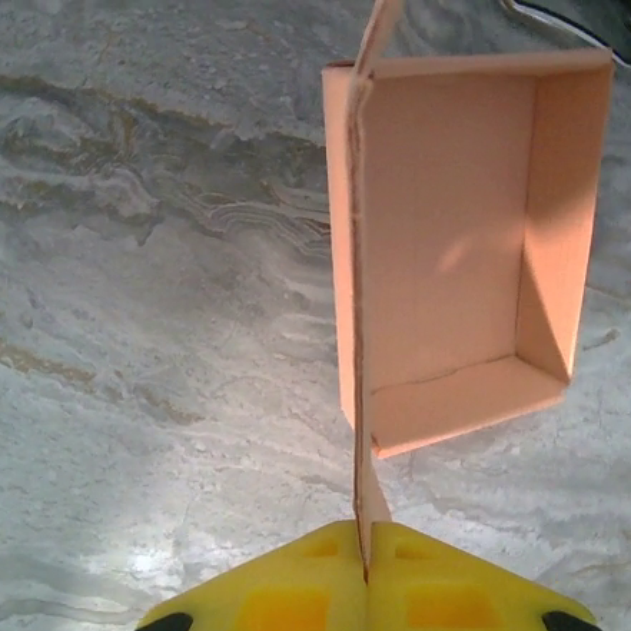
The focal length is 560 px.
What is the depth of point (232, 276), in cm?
27.6
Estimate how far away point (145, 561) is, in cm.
27.4
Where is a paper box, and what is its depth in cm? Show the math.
Location: (478, 163)
Opposite edges: (466, 57), (486, 426)
Apparent size = √((486 − 466)² + (426 − 57)²) = 370 px
Actual size ≈ 15.1 cm
Depth = focal length × actual size / apparent size = 560 × 15.1 / 370 = 22.9 cm
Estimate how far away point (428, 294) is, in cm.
26.5
